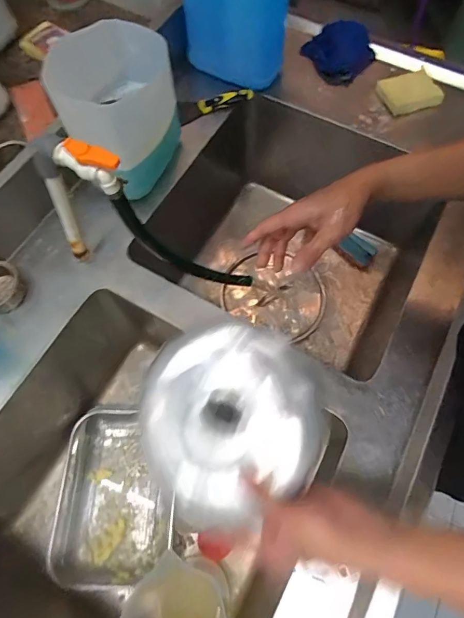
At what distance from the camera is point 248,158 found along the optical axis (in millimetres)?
990

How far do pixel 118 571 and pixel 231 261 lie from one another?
666 millimetres

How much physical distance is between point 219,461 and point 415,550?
7.74 inches

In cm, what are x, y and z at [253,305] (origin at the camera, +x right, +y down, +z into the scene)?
(5.2, -0.9, 92.8)

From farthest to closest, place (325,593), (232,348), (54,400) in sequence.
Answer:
(54,400) → (325,593) → (232,348)

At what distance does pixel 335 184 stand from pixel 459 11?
1.645 metres

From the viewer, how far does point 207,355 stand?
1.489 feet

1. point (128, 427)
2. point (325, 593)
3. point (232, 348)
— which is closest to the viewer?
point (232, 348)

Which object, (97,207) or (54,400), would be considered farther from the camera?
(54,400)

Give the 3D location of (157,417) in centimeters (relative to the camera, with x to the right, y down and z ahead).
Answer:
(-8.0, 11.6, 43.6)

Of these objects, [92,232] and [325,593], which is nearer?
[325,593]

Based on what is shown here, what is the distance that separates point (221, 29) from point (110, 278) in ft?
1.618

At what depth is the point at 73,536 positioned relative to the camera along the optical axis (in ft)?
2.580

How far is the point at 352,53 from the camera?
79.3 centimetres

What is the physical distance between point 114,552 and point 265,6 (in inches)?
40.57

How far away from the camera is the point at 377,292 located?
937 millimetres

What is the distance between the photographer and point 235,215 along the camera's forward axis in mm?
1047

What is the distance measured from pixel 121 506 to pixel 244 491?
513 mm

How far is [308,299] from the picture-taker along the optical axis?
0.927 meters

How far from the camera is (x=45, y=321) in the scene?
64.5cm

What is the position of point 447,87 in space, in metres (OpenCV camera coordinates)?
(0.440, -0.453, 0.769)

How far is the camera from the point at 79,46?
575mm

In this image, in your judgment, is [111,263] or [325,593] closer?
[325,593]
